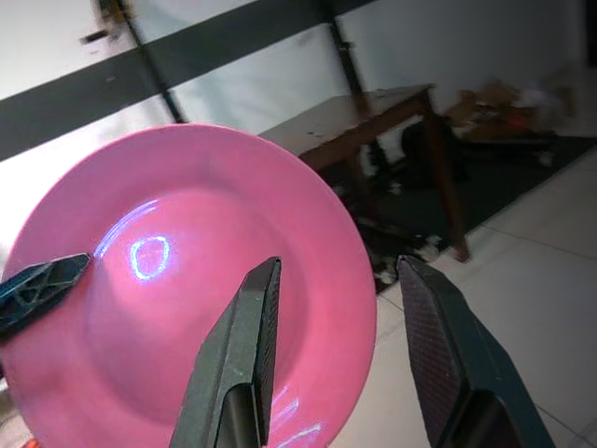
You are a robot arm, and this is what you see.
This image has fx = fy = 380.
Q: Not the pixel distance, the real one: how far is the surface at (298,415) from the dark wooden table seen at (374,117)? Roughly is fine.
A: roughly 947 mm
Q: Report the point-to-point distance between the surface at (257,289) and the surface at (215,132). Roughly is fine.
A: roughly 109 mm
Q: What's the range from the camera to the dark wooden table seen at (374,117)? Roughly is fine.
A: roughly 1023 mm
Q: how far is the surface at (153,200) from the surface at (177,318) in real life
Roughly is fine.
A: roughly 62 mm
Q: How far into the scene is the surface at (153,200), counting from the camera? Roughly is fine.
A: roughly 196 mm
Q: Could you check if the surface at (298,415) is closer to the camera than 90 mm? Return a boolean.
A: false
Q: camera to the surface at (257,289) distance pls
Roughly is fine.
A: roughly 87 mm
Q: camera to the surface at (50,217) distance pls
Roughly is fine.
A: roughly 184 mm
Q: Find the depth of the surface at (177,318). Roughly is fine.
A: roughly 185 mm
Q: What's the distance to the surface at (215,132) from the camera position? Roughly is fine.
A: roughly 175 mm
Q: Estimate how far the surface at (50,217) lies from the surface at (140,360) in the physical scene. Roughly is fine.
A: roughly 83 mm
